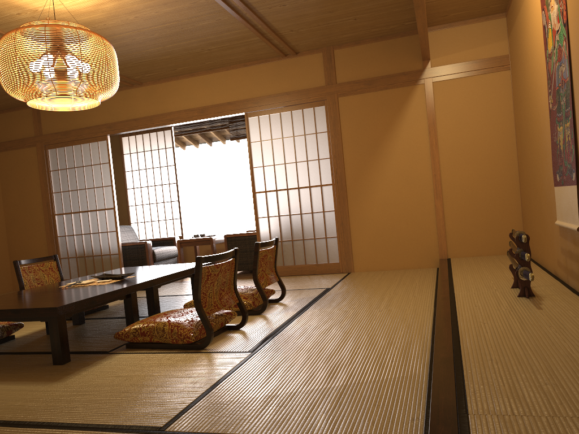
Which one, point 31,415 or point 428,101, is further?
point 428,101

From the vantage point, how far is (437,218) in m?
5.27

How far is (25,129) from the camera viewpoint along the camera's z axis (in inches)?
266

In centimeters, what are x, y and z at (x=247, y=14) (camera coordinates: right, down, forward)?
(-36, -186, 440)

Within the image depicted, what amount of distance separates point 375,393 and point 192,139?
26.9 feet

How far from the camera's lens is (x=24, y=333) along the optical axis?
393 centimetres

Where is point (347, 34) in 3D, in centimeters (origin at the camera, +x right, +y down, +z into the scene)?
(60, -198, 516)

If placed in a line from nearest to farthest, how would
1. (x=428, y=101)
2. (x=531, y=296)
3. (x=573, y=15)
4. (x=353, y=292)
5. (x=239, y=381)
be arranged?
1. (x=239, y=381)
2. (x=573, y=15)
3. (x=531, y=296)
4. (x=353, y=292)
5. (x=428, y=101)

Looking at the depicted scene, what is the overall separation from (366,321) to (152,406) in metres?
1.56

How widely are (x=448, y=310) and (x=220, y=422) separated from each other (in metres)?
1.59

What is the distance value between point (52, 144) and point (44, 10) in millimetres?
3094

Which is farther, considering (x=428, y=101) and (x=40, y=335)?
(x=428, y=101)

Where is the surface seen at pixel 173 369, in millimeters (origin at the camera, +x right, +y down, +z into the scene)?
(-601, 736, 2591)

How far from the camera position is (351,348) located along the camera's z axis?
2.65 meters

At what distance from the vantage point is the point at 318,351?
8.73 ft

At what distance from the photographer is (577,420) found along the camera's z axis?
55.7 inches

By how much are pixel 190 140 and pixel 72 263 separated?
3560mm

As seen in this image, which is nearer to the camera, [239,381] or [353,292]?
[239,381]

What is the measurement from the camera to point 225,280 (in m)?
3.16

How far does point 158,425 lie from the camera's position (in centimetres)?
189

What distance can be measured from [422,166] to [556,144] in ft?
6.73

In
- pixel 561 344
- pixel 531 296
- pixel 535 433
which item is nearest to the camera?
pixel 535 433

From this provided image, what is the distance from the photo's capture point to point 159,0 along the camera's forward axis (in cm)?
394
